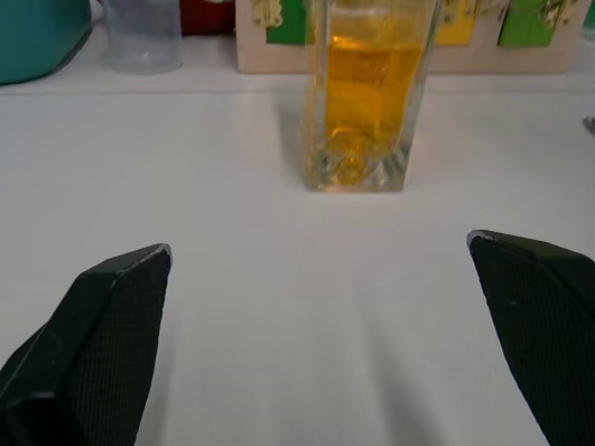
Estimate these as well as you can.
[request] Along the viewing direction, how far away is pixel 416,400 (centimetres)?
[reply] 14.1 centimetres
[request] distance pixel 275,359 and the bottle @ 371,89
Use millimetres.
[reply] 134 millimetres
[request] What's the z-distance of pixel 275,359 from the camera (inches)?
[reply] 5.9 inches
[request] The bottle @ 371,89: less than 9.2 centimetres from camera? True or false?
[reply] False
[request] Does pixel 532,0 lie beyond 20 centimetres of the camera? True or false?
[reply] True
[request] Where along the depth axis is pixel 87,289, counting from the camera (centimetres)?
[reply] 7.2 centimetres
